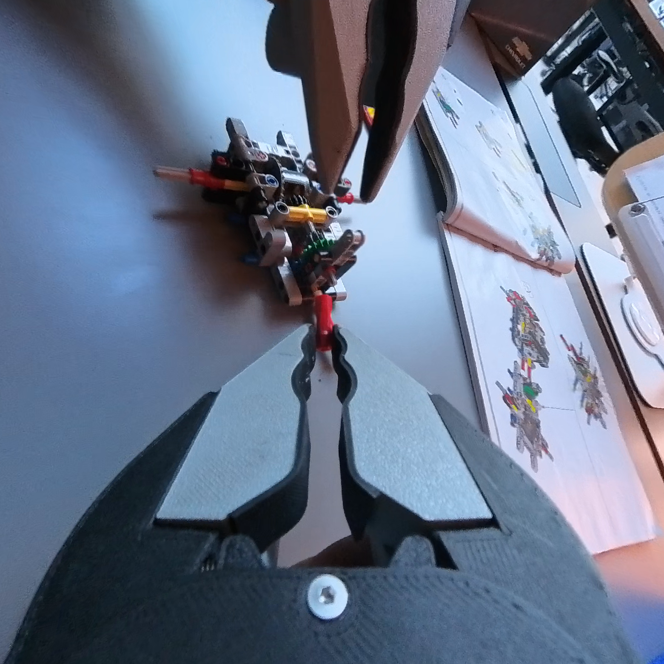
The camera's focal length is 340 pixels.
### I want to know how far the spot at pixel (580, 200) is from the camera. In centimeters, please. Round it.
56

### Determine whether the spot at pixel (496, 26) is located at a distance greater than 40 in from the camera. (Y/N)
N

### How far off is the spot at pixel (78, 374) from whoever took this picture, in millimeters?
124

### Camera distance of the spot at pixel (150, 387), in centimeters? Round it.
13

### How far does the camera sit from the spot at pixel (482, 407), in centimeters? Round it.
23

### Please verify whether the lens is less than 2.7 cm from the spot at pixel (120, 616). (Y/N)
N

